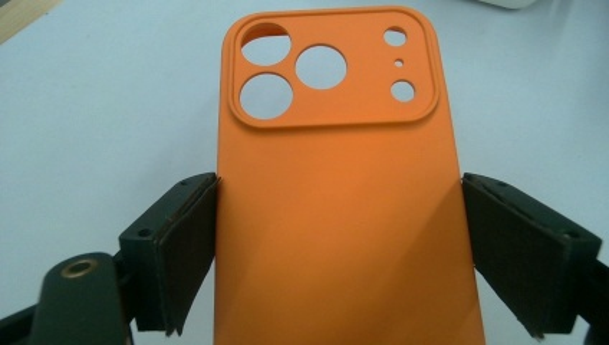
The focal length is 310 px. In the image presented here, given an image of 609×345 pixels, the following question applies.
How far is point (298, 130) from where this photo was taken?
89 millimetres

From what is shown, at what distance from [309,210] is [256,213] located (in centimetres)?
1.4

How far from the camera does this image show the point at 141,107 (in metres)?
0.236

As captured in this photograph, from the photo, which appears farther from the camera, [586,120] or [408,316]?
[586,120]

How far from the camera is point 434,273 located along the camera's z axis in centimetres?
8.0

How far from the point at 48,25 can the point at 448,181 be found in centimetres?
36.7

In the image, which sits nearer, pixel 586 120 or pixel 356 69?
pixel 356 69

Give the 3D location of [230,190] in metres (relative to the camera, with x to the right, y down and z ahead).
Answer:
(-0.021, 0.005, 0.087)

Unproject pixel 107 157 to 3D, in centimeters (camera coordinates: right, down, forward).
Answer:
(-13.9, -1.1, 21.7)

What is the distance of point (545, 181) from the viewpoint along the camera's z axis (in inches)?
7.49

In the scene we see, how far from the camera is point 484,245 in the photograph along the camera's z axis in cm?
7.8

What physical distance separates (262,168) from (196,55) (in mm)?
210

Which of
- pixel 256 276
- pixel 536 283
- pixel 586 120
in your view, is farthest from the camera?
pixel 586 120

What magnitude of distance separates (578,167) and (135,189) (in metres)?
0.283

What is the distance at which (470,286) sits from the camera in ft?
0.265

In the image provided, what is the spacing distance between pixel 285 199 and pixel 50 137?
23.3 centimetres

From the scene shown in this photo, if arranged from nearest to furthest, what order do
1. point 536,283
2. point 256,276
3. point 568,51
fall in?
point 536,283 < point 256,276 < point 568,51

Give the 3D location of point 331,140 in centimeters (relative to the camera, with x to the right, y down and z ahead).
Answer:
(0.7, -0.9, 8.8)

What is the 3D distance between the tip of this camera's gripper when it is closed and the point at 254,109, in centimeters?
13.5

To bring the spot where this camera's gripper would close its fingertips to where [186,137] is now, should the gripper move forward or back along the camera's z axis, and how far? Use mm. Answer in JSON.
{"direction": "forward", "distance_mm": 107}

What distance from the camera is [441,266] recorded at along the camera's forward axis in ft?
0.265

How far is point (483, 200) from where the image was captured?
0.256 feet

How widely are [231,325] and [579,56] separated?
0.981ft

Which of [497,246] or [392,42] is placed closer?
[497,246]

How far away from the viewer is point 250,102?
0.759 ft

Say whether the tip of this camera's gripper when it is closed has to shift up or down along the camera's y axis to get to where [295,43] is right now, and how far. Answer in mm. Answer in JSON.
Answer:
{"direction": "up", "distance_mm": 47}

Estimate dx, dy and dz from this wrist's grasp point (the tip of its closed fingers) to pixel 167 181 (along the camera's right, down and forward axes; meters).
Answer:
(-0.100, -0.001, 0.092)
